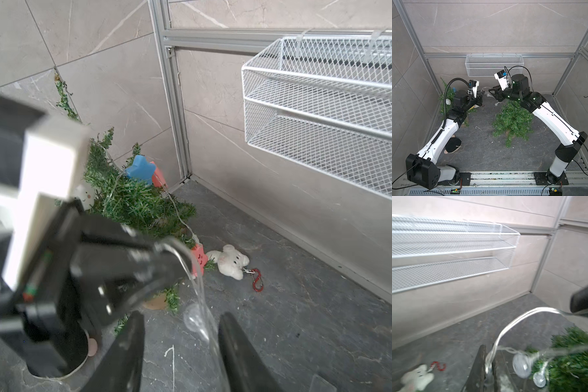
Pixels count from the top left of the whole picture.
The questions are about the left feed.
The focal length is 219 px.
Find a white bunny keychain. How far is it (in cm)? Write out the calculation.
Pixel: (231, 261)
Endpoints: (219, 271), (241, 252)
Span in pixels = sqrt((241 - 219)^2 + (271 - 252)^2) = 29 px
Actual span: about 7.0 cm
Distance from the camera = focal length * actual span / span in pixels = 219 * 7.0 / 29 = 52.9 cm
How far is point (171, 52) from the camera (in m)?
0.594
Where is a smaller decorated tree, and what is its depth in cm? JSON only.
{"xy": [129, 200], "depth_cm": 32.5}
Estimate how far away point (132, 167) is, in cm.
34.9
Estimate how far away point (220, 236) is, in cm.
61.6
